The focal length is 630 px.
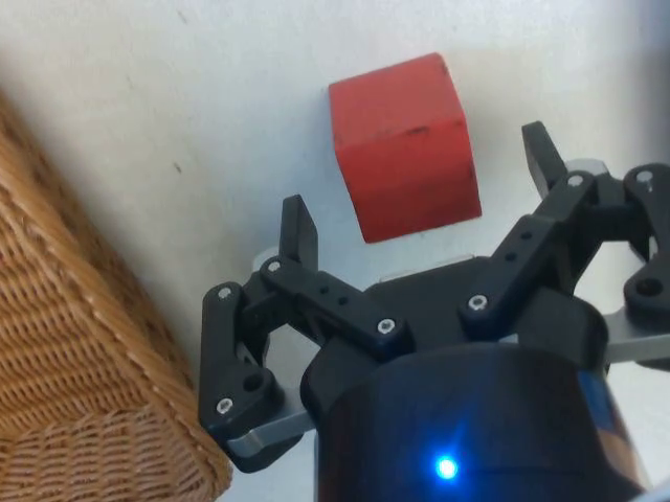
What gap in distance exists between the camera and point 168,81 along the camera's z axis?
0.263 meters

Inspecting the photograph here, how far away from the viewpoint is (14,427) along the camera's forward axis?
0.400m

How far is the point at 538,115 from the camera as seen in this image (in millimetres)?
280

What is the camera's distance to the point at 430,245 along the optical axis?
1.076 feet

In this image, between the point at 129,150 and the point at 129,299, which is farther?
the point at 129,299

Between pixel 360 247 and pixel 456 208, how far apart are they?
8.8 centimetres

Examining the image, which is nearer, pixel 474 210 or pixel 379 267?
pixel 474 210

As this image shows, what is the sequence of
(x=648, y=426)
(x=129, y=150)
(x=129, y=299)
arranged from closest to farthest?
(x=129, y=150), (x=129, y=299), (x=648, y=426)

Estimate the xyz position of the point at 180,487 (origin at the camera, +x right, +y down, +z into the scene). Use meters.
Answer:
(-0.089, 0.128, 0.364)

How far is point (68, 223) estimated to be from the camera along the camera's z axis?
0.930 ft

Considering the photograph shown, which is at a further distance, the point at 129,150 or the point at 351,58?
the point at 129,150

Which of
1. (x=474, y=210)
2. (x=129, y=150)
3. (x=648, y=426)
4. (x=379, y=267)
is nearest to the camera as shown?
(x=474, y=210)

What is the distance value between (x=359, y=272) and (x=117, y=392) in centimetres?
16.5

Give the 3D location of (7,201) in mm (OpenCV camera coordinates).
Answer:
(-114, -21, 223)

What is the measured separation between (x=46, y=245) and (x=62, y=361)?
5.73 inches

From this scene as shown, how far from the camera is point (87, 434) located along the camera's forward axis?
397mm

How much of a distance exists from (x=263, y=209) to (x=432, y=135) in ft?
0.361

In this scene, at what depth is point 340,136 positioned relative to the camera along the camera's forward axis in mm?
234

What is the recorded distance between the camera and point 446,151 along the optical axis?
0.230 metres

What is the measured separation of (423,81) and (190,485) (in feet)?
0.837

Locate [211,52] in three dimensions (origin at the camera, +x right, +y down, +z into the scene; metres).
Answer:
(-0.050, -0.084, 0.256)

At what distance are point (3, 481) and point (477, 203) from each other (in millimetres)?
340

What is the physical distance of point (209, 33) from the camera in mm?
250
